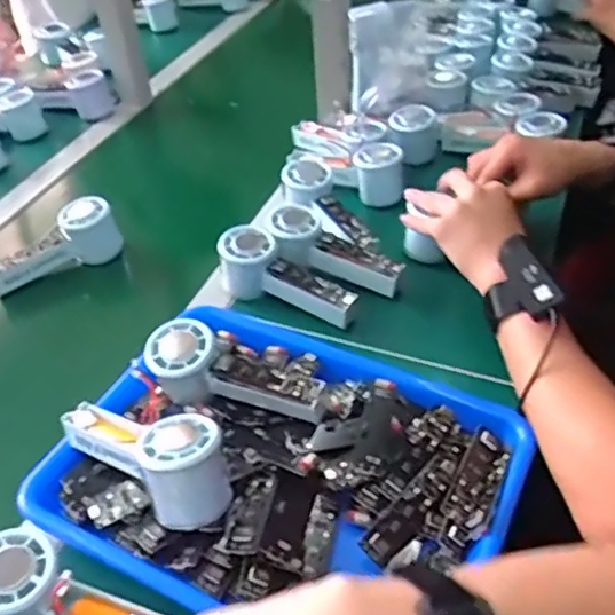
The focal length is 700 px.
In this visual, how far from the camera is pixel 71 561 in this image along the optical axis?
0.494 meters

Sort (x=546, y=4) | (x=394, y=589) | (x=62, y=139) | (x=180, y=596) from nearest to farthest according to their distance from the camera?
1. (x=394, y=589)
2. (x=180, y=596)
3. (x=62, y=139)
4. (x=546, y=4)

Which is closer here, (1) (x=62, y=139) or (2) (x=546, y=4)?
(1) (x=62, y=139)

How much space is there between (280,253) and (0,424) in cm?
40.6

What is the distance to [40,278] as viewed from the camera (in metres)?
0.792

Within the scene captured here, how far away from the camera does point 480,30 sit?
1.112 metres

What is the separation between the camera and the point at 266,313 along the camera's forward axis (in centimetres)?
73.5

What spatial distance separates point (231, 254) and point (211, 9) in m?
0.902

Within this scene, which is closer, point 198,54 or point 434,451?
point 434,451

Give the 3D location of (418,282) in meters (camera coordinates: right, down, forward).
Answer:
(0.119, -0.027, 0.751)

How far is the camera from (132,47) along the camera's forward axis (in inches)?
40.75

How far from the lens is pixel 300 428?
57.4cm

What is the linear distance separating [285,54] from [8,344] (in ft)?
4.520

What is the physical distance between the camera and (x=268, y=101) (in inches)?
80.52

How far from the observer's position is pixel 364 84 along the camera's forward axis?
975 millimetres

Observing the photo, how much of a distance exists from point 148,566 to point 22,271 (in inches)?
16.32

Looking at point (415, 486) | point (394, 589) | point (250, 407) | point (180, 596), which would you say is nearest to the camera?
point (394, 589)

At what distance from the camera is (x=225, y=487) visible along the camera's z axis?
506 mm

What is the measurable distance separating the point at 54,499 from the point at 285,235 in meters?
0.340

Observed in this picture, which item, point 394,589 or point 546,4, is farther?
point 546,4

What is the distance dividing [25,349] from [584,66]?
2.911 ft

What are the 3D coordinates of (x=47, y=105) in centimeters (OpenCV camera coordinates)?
(-40.6, -31.5, 106.7)

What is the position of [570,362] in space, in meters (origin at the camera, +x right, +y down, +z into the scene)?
(0.202, 0.042, 0.545)
